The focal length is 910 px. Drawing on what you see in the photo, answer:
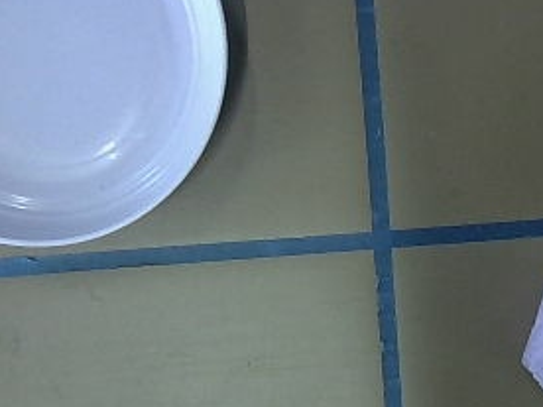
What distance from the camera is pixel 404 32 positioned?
1.592ft

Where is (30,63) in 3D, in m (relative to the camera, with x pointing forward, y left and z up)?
(0.506, 0.123, 0.071)

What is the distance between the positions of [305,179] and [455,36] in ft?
0.362

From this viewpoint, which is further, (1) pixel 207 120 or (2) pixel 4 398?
(2) pixel 4 398

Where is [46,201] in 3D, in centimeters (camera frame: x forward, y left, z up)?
(50.7, 11.7, 0.0)

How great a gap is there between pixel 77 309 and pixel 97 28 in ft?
0.495

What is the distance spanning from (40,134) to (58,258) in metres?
0.067

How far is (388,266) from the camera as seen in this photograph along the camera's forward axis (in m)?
0.497

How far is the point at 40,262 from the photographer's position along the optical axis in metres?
0.519

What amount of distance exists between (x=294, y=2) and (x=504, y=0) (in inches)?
4.35

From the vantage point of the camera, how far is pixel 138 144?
0.502 m

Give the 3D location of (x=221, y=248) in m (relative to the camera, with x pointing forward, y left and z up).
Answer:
(0.507, 0.027, -0.025)

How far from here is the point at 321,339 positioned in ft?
1.657

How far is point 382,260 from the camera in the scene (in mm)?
497

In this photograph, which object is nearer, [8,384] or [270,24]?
[270,24]

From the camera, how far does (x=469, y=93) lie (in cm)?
48.4

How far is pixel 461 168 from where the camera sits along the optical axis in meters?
0.488

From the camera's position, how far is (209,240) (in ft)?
1.665

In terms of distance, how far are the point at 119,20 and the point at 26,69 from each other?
5.5cm

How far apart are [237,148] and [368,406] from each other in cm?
16.0
